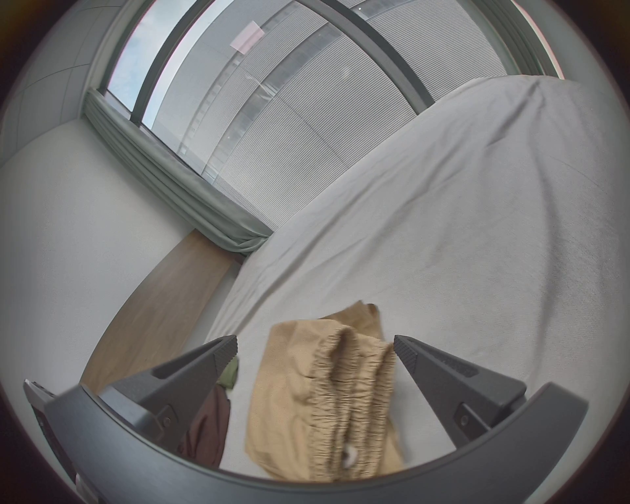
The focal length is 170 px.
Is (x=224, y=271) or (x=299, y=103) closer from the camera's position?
(x=299, y=103)

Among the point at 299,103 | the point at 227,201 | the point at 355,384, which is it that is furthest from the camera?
the point at 227,201

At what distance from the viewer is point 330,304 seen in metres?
0.292

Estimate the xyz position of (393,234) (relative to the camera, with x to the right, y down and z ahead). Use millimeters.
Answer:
(140, -32, 283)

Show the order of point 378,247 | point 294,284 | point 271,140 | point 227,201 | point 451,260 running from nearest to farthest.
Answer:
1. point 451,260
2. point 378,247
3. point 294,284
4. point 271,140
5. point 227,201

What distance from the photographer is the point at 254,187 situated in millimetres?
1131

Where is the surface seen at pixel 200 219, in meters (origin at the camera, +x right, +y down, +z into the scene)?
(-0.806, -0.237, 1.057)

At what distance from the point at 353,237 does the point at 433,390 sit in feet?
1.126

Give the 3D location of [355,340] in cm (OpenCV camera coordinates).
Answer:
(3.4, 7.4, 13.0)

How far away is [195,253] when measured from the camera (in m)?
1.038

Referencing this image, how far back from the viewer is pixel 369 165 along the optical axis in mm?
652

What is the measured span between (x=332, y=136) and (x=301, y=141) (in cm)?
19.4

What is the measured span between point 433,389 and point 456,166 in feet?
1.243

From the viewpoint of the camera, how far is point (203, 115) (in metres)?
0.832

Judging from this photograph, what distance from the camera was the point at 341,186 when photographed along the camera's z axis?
0.746 metres

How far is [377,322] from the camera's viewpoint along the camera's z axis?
0.201 metres

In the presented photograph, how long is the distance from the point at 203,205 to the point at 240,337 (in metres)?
0.980

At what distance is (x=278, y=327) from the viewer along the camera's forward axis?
11.21 inches

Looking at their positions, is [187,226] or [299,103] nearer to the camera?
[299,103]

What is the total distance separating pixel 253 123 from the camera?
875 millimetres

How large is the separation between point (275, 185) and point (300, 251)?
74.5 centimetres

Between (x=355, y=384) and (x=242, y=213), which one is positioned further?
(x=242, y=213)

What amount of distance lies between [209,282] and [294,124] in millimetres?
1133
